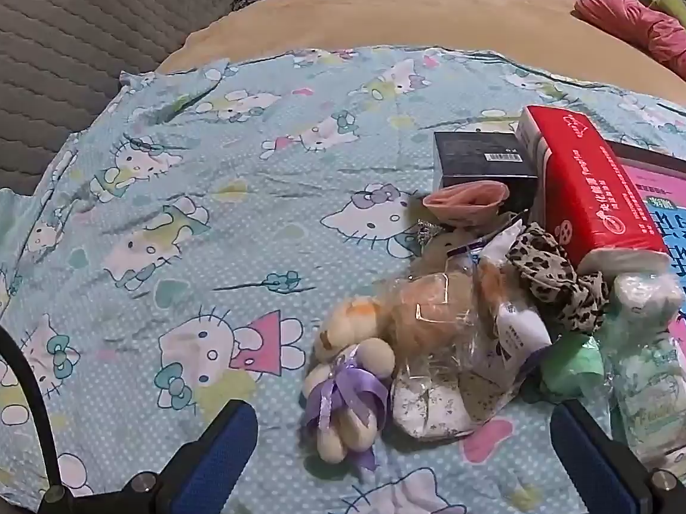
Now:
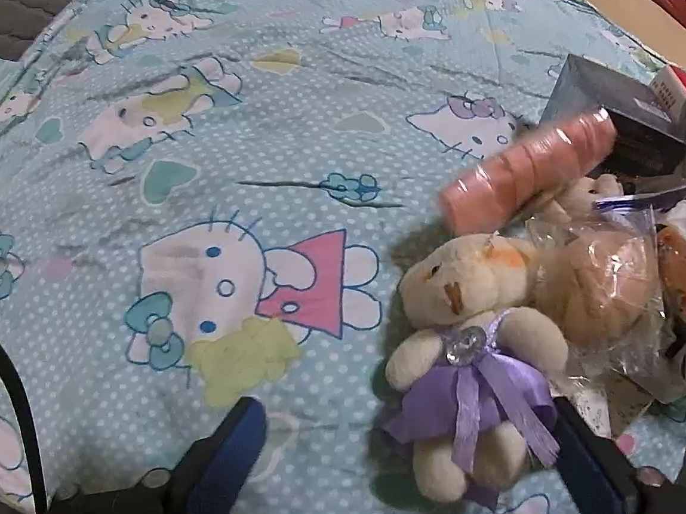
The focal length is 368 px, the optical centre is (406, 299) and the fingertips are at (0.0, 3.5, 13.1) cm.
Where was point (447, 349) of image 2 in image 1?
[330, 371]
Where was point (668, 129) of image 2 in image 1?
[518, 169]
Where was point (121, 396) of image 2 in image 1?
[156, 428]
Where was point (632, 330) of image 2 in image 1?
[455, 338]
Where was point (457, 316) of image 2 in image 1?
[331, 350]
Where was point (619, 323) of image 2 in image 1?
[431, 336]
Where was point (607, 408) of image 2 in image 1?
[461, 398]
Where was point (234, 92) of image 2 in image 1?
[205, 221]
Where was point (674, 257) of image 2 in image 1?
[486, 279]
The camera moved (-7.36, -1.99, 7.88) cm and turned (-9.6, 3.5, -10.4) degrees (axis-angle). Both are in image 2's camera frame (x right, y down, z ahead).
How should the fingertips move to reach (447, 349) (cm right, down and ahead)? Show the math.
Match in image 1: (330, 371)
Lens distortion: small
Corrected for the turn = (330, 371) rotated by (9.6, -3.5, 10.4) degrees = (301, 293)
Shift in x = 301 - 447 = -146 px
Pixels from centre = 301 - 406 = -105 px
Depth = (focal length · move right - pixels from centre · move ahead) / shift = (368 · (-7.36) - (-105) · 7.88) / (-146) = (-2708.48 - (-827.4)) / (-146) = -1881.08 / (-146) = 12.9 cm
Right of the camera = (x - centre x) · depth / focal length = (447 - 406) · 12.9 / 368 = 1.4 cm
Down from the camera = (y - centre y) · depth / focal length = (349 - 299) · 12.9 / 368 = 1.8 cm
Offset = (right, down, depth) - fingertips = (1.4, 1.8, 12.9) - (0.0, 3.5, 13.1) = (1.4, -1.7, -0.2) cm
Between the fingers? maybe
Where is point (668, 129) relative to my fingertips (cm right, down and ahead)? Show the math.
Match in image 1: (518, 169)
Lens distortion: too large to triangulate
Depth by eye ≈ 16.6 cm
Right of the camera ≈ 16.3 cm
Down from the camera ≈ -10.5 cm
Offset = (right, down, depth) - fingertips = (16.3, -10.5, 16.6) - (0.0, 3.5, 13.1) = (16.3, -14.0, 3.5) cm
Between the fingers? no
